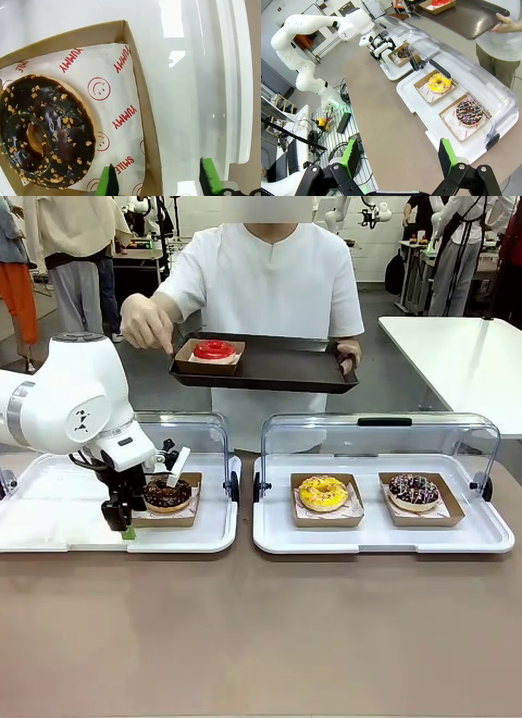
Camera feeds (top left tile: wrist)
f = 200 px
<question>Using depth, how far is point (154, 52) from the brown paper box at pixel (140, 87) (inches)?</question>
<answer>1.0 inches</answer>
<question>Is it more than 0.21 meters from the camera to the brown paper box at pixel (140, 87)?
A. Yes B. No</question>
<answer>B</answer>
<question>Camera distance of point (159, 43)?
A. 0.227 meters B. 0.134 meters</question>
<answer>B</answer>
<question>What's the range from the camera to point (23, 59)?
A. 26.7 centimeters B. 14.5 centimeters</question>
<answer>B</answer>
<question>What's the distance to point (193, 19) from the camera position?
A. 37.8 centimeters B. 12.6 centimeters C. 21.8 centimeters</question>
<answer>B</answer>
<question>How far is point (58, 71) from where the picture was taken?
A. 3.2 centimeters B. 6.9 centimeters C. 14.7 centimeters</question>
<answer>C</answer>
